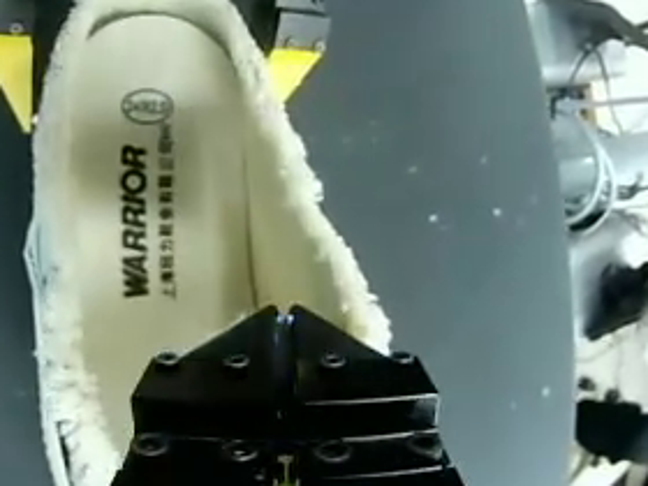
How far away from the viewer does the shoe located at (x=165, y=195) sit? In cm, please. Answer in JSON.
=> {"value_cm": 15.8}
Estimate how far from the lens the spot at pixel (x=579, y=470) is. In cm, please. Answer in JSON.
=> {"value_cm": 151.5}
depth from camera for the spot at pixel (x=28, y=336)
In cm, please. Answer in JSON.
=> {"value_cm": 16.0}
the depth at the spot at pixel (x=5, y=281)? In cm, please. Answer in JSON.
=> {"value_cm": 15.5}
